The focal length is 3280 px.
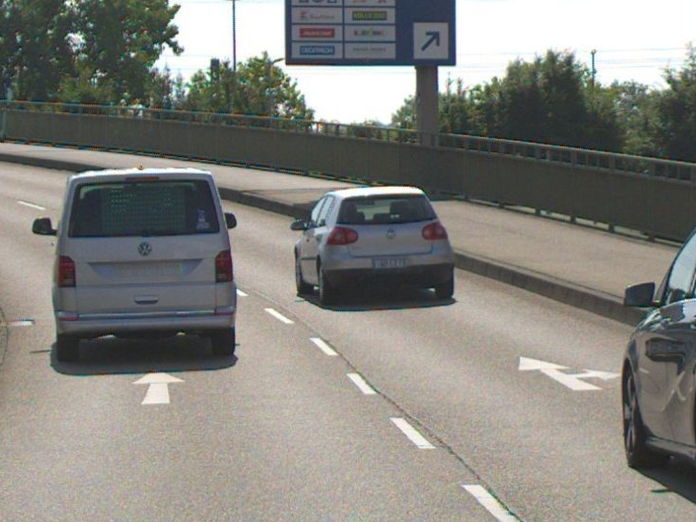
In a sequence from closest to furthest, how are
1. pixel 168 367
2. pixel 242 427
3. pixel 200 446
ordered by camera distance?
pixel 200 446, pixel 242 427, pixel 168 367

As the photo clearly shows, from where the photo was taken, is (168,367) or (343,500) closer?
(343,500)

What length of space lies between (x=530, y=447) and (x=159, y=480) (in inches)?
107

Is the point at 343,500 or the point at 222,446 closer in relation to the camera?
the point at 343,500

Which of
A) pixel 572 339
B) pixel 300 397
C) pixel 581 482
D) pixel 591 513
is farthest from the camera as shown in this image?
pixel 572 339

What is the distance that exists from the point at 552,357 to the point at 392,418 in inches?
249

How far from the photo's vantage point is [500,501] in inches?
618

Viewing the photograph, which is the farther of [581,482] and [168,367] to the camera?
[168,367]

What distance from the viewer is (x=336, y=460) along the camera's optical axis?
1834 cm

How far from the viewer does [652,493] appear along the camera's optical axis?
1630cm

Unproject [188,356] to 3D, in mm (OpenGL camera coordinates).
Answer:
(-1432, -853, -29356)

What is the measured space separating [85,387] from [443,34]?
41374mm

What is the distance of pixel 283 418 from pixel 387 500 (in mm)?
5972

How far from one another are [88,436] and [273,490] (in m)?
4.09

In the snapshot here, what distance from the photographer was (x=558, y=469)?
17.5 meters

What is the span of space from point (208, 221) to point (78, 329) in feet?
9.28

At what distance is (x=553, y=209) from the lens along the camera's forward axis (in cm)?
5152

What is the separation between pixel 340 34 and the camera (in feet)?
216

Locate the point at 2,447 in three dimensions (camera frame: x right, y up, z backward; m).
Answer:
(-2.04, -1.10, -19.35)

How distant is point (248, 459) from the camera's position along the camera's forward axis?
60.3 ft

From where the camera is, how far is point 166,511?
15215 mm

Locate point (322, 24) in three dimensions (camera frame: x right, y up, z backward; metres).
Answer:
(-0.52, 4.69, -65.56)

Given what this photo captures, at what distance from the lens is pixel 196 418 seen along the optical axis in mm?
21922
